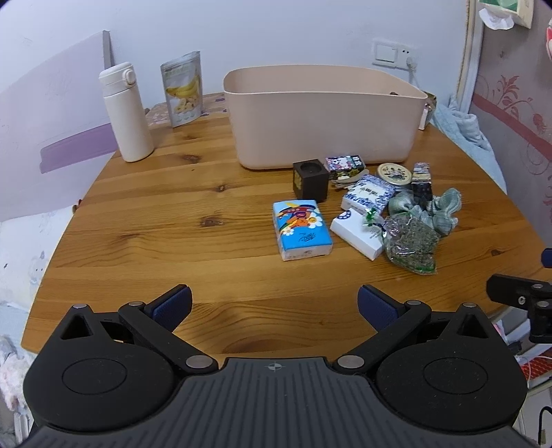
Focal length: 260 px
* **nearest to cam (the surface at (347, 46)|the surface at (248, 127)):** the surface at (248, 127)
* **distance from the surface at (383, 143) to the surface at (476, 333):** 13.3 in
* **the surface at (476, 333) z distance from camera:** 2.6 in
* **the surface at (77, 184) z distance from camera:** 24.6 in
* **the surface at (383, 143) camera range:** 13.7 in
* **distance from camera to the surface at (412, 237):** 9.1 in
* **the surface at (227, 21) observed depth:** 21.1 in
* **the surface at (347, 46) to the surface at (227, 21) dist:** 14.8 in
